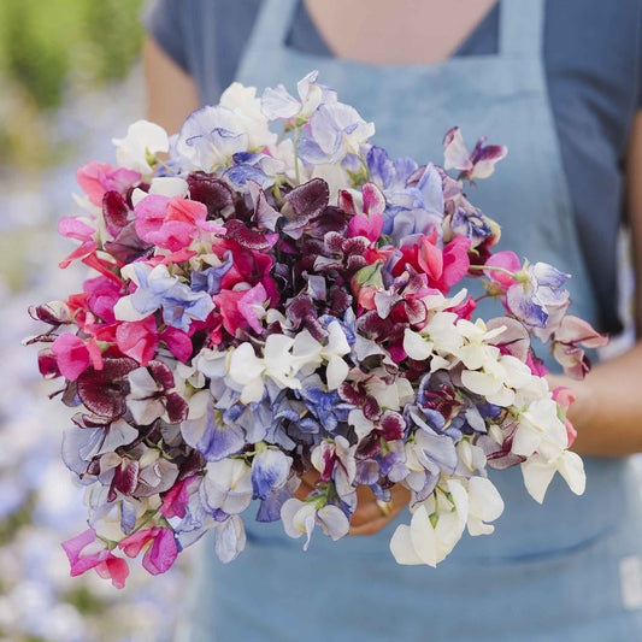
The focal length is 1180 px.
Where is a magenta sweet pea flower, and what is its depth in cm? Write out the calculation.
Pixel: (171, 221)
Endpoints: (136, 217), (224, 229)
Apparent size = √((224 − 136)² + (229 − 217)²) = 89 px
Actual size ≈ 4.7 cm
Distance from the camera = focal length × actual size ÷ apparent size = 1180 × 4.7 ÷ 89 = 62.3 cm
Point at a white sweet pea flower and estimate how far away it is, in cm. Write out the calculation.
Pixel: (430, 530)
Endpoints: (401, 563), (465, 489)
Apparent size = √((465 − 401)² + (563 − 489)²) = 98 px
Actual size ≈ 5.2 cm
Distance from the camera = focal length × actual size ÷ apparent size = 1180 × 5.2 ÷ 98 = 62.6 cm
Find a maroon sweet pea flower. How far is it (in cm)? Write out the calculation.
Pixel: (106, 387)
Endpoints: (92, 411), (124, 357)
Apparent size = √((124 − 92)² + (411 − 357)²) = 63 px
Actual size ≈ 3.3 cm
Distance from the camera = focal length × actual size ÷ apparent size = 1180 × 3.3 ÷ 63 = 61.8 cm
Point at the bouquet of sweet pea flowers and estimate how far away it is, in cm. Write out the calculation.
Pixel: (295, 337)
Endpoints: (35, 313), (604, 342)
Apparent size = √((604 − 35)² + (342 − 313)²) = 570 px
Actual size ≈ 30.5 cm
Distance from the camera = focal length × actual size ÷ apparent size = 1180 × 30.5 ÷ 570 = 63.1 cm
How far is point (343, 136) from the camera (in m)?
0.653
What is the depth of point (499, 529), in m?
0.933
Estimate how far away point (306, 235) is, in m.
0.655
